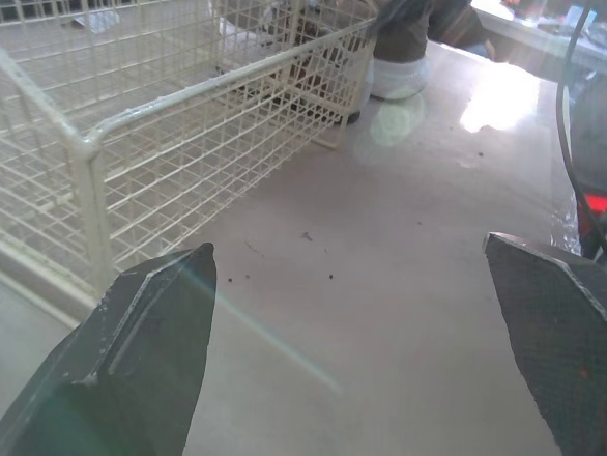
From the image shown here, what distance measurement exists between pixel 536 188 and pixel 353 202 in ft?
0.642

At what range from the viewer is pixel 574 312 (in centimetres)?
6.8

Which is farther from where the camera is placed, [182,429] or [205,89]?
[205,89]

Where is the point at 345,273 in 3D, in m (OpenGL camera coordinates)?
(0.025, -0.027, -0.242)

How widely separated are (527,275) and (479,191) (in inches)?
11.60

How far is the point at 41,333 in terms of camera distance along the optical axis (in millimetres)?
175

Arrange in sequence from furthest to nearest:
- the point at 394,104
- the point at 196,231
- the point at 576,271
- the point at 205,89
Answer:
the point at 394,104, the point at 196,231, the point at 205,89, the point at 576,271

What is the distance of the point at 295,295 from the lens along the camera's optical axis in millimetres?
221

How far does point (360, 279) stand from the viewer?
241mm

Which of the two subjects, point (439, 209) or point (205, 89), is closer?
point (205, 89)

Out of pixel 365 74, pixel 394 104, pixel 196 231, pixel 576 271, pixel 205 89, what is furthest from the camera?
pixel 394 104

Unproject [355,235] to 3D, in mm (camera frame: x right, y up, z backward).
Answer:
(35, -5, -271)

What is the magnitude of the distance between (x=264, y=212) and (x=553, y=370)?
0.211 meters

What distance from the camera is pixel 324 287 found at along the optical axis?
23.0 cm

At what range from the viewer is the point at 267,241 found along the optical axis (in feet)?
0.818

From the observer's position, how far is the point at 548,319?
0.075 meters

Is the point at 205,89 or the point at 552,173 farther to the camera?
the point at 552,173

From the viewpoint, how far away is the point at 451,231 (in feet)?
0.977

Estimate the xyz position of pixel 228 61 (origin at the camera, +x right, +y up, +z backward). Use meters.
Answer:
(-0.071, 0.157, -0.386)

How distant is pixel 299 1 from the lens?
319mm

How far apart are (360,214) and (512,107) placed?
363 mm

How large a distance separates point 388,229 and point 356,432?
14.7cm
